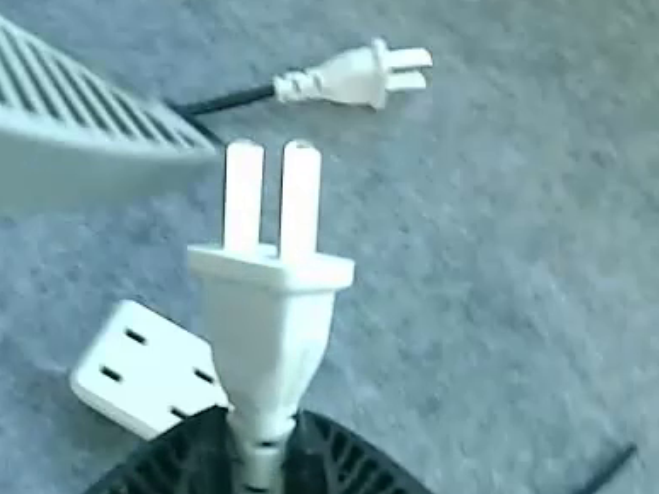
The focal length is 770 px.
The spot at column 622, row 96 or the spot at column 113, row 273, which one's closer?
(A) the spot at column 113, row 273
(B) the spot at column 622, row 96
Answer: A
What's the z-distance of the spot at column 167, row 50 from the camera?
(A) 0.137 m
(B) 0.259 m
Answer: B
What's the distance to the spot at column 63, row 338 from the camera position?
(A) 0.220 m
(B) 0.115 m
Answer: A
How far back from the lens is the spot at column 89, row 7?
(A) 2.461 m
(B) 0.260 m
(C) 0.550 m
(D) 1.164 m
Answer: B
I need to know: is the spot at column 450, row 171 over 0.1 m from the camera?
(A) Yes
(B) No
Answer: A
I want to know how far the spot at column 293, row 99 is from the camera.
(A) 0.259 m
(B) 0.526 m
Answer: A
